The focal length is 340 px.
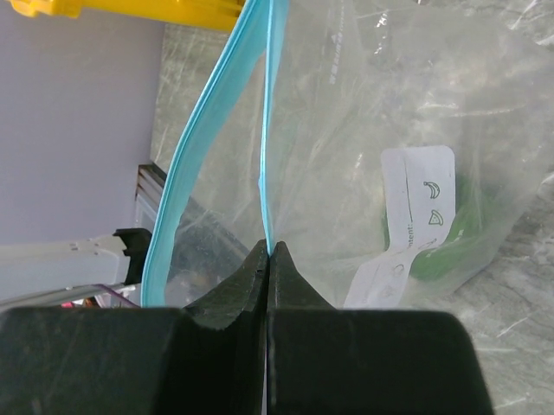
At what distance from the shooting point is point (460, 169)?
0.299 metres

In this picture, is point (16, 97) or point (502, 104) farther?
point (16, 97)

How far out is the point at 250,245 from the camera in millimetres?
527

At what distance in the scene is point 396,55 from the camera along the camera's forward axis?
330 millimetres

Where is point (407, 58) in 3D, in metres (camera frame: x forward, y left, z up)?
(0.323, -0.118, 0.141)

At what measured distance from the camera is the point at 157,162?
2.406 ft

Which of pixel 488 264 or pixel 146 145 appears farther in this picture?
pixel 146 145

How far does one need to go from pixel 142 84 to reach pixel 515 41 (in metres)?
0.660

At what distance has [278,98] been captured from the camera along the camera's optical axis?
444 mm

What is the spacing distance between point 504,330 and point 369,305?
0.404 ft

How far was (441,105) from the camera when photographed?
305 mm

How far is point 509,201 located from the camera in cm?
27.5

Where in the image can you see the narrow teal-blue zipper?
[186, 164]

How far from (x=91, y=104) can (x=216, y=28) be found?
1.185 feet

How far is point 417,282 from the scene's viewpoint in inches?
12.99

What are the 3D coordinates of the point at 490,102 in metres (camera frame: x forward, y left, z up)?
(0.278, -0.170, 0.085)

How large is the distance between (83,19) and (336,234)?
22.73 inches

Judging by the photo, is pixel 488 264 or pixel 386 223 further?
pixel 386 223
